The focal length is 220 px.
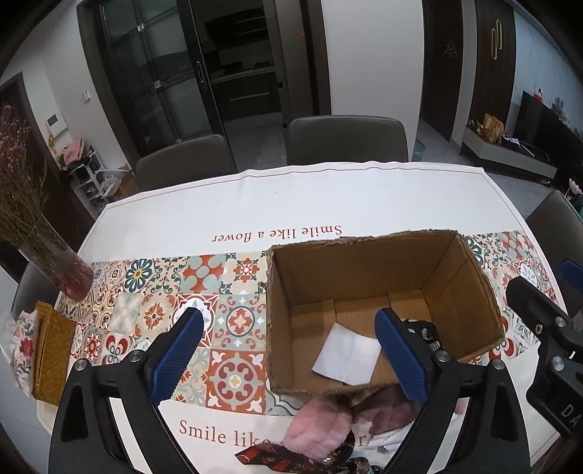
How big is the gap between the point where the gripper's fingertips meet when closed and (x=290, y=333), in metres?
0.196

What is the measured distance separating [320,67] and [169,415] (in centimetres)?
151.3

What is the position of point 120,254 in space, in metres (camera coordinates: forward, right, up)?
(0.495, -0.468, -0.017)

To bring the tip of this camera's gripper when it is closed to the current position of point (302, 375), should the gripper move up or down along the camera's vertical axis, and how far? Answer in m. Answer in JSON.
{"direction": "down", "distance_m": 0.143}

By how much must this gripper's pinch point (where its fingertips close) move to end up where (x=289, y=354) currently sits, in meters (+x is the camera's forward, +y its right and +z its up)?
(0.144, 0.001, -0.107)

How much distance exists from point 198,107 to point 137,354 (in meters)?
1.674

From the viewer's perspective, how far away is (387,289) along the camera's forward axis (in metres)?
0.320

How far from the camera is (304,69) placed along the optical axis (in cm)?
107.7

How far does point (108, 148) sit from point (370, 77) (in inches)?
77.96

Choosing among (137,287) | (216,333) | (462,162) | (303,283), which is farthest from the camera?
(462,162)

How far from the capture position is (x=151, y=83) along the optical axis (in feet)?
3.367

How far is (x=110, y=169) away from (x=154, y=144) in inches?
18.95

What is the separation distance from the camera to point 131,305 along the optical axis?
390mm

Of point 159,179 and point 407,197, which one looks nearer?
point 407,197

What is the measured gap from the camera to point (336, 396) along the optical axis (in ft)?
0.770

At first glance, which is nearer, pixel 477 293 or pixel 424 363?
pixel 424 363

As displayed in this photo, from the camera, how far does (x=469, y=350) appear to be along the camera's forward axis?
18.7 centimetres

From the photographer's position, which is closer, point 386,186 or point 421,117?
point 386,186

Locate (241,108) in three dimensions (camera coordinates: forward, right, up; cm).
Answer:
(284.2, -70.7, 209.2)

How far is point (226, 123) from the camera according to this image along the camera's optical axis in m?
2.997

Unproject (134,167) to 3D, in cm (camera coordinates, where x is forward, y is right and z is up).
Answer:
(145.2, -128.1, 66.6)

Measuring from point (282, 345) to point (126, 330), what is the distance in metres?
0.357

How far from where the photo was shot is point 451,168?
550mm

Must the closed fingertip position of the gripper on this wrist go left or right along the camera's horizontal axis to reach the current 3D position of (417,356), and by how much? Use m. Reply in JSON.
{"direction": "right", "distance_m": 0.049}

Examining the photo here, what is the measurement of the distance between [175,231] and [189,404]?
40.3cm

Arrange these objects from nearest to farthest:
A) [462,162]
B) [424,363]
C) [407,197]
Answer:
[424,363]
[407,197]
[462,162]

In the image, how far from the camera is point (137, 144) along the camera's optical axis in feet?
4.569
